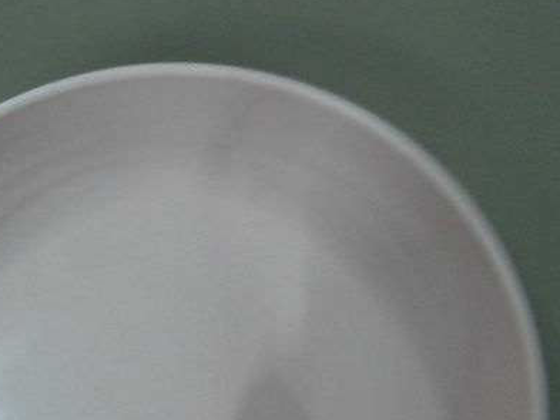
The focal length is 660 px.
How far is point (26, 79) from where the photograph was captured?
215mm

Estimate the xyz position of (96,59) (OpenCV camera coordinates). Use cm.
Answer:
(-6.0, -4.9, 21.5)

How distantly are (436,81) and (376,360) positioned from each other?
92 millimetres

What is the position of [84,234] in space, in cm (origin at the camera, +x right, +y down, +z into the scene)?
(-6.3, 0.8, 21.0)

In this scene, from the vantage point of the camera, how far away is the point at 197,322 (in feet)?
0.684

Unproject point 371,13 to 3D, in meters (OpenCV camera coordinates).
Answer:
(0.029, -0.063, 0.220)

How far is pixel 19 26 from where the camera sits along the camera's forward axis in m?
0.215

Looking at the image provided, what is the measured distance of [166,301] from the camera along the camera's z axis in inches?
8.20

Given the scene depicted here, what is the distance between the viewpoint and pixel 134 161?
210mm

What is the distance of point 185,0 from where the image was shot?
216mm

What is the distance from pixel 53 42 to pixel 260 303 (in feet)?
0.358

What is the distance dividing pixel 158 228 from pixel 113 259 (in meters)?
0.018

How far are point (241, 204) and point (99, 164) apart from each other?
0.047 meters

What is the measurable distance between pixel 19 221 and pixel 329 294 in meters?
0.103

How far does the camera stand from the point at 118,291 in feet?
0.684

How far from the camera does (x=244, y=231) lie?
0.690ft

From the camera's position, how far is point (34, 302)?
20.9 centimetres

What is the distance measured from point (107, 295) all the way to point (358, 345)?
82mm
